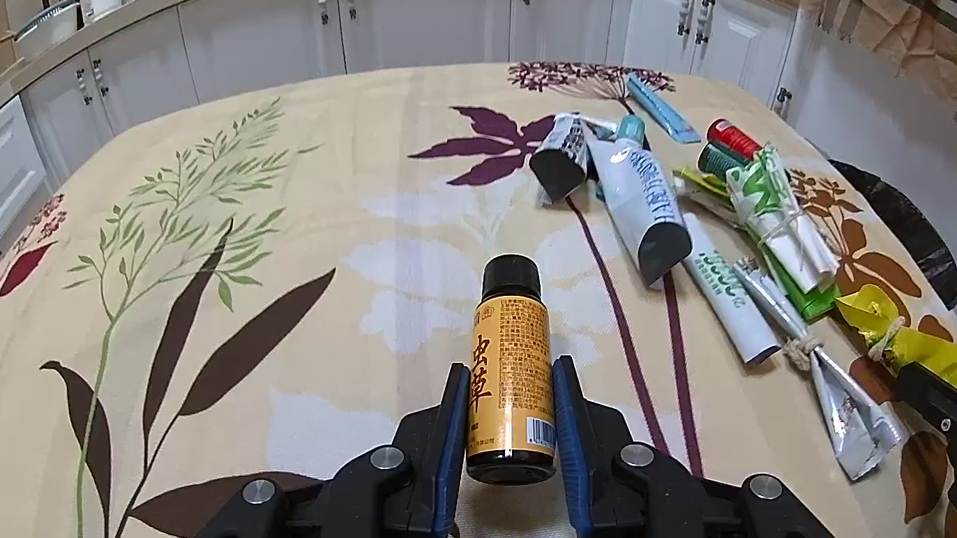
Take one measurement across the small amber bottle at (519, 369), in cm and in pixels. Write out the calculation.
Physical size ≈ 2.2 cm
Edges: (470, 369), (551, 369)
Size in pixels = 551 − 470 = 81 px
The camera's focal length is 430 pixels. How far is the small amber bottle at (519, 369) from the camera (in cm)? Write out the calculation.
Depth = focal length × physical size ÷ size in pixels = 430 × 2.2 ÷ 81 = 11.7 cm
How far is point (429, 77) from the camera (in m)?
0.367
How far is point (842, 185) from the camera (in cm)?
26.4
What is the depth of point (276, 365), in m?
0.148
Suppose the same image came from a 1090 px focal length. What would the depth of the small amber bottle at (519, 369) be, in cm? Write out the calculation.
Depth = focal length × physical size ÷ size in pixels = 1090 × 2.2 ÷ 81 = 29.6 cm
